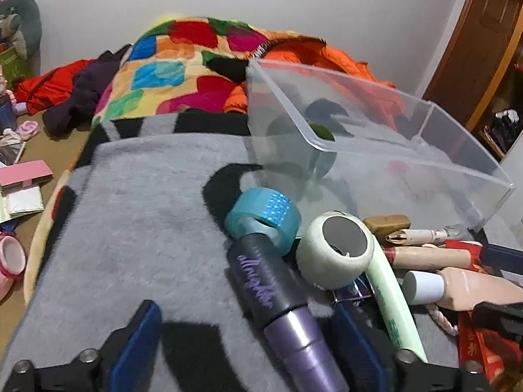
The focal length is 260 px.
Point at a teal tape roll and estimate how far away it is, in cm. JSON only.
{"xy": [265, 211], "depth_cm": 12.6}
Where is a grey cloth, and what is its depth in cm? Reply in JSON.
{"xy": [141, 233], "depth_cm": 14.6}
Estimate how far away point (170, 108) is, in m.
0.409
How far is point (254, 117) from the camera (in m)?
0.209
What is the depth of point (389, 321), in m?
0.115
